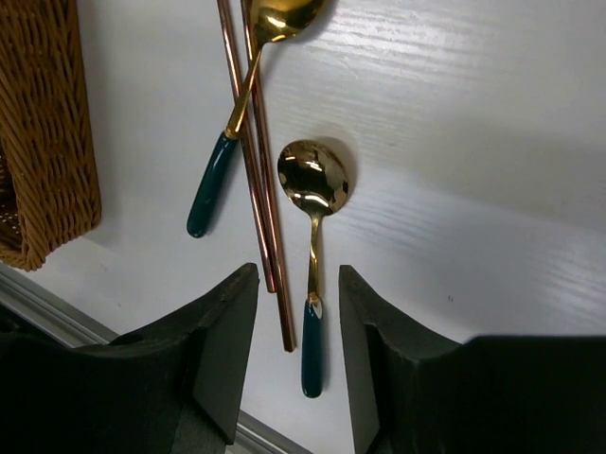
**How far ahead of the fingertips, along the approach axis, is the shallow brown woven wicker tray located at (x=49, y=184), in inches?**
4 in

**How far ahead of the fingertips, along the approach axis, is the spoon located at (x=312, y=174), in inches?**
2 in

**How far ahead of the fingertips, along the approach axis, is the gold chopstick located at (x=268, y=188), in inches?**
3 in

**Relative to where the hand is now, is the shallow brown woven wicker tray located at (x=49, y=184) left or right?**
left

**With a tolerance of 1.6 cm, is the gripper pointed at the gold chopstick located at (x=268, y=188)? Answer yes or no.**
no

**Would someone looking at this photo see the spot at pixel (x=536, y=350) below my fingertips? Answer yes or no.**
yes

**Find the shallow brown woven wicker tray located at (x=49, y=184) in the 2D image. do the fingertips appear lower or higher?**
lower

